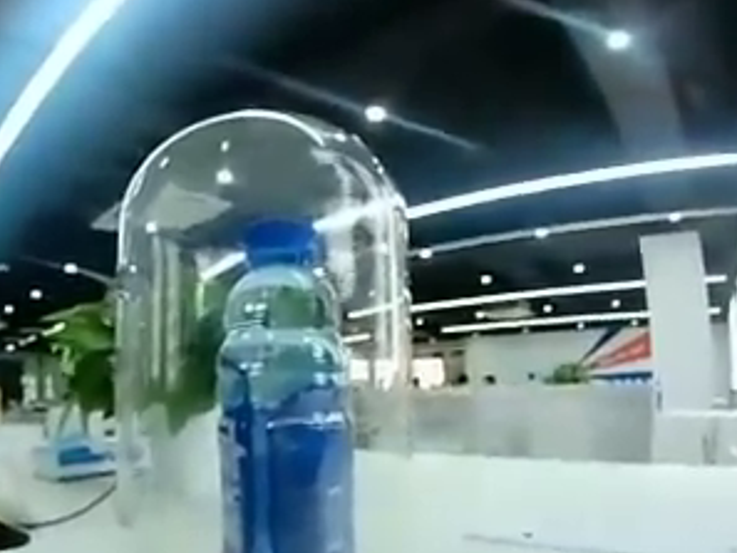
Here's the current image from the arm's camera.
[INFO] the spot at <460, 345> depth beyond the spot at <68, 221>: 1.15m
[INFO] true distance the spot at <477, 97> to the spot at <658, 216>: 2.40m
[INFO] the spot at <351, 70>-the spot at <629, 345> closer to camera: the spot at <351, 70>
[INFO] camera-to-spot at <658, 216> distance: 4.45m
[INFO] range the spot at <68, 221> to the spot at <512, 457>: 4.30m
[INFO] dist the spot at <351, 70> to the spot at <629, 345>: 3.91m
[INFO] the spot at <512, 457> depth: 1.13m
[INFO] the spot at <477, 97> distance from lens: 3.25m
